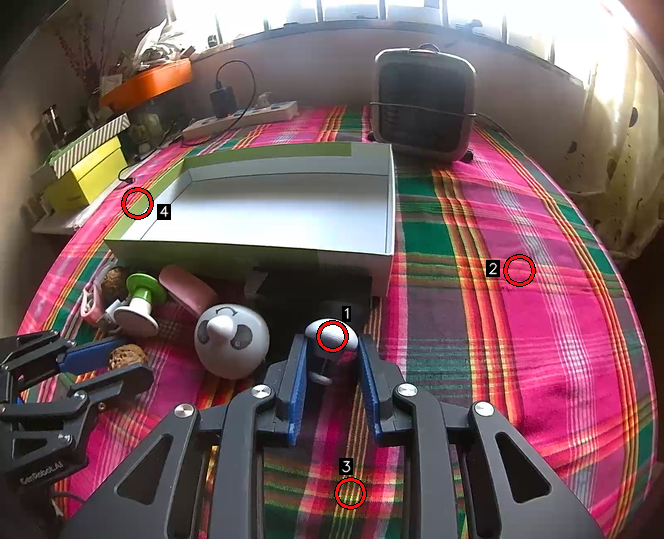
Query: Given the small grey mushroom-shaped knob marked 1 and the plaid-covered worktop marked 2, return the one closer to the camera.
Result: the small grey mushroom-shaped knob
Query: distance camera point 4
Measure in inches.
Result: 7.6 inches
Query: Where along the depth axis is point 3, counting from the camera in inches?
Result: 3.2 inches
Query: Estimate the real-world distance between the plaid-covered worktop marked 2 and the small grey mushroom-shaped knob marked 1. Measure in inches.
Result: 5.8 inches
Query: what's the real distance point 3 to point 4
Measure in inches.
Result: 11.2 inches
